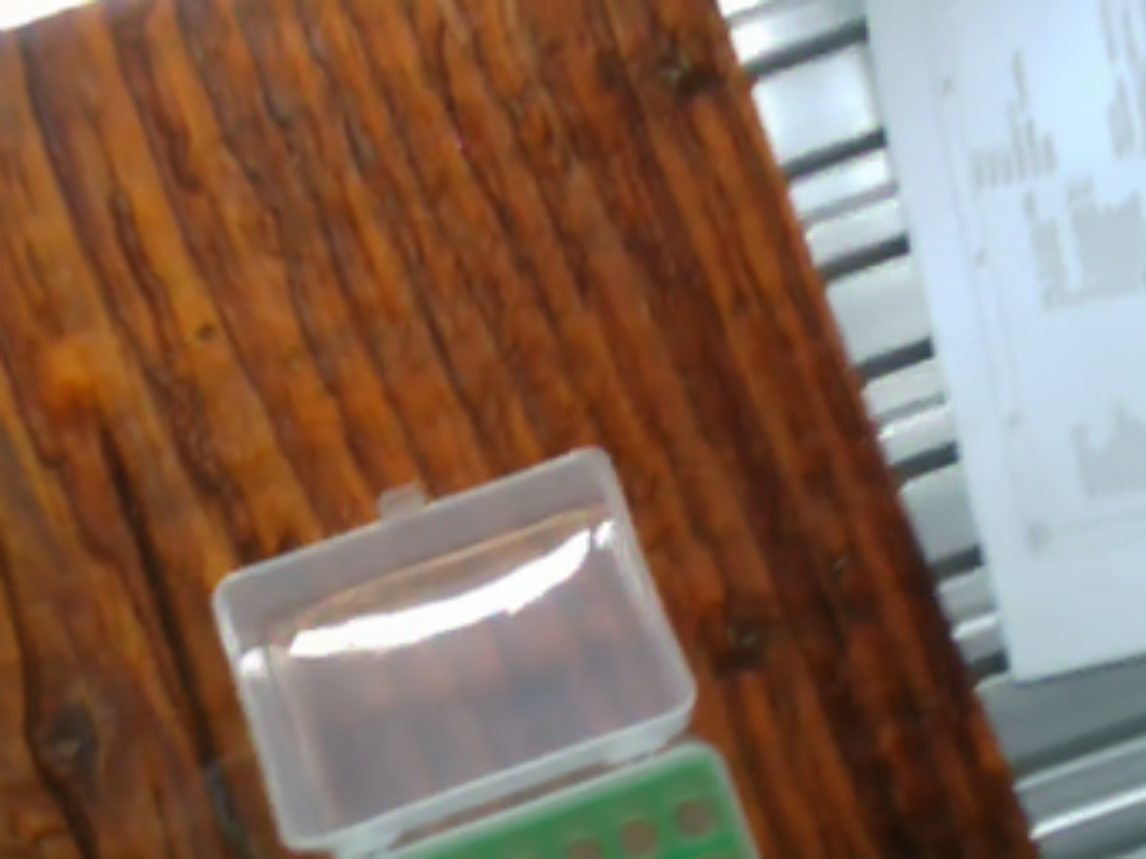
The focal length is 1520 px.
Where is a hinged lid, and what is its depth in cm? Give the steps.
Pixel: (456, 661)
Edges: (392, 495), (503, 803)
Apparent span = √((503 − 392)² + (803 − 495)²) = 327 px
Actual span ≈ 10.1 cm
Depth = focal length × actual span ÷ apparent span = 1520 × 10.1 ÷ 327 = 46.9 cm
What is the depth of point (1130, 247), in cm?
55.4
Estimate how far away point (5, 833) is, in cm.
55.2
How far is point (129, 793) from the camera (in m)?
0.552
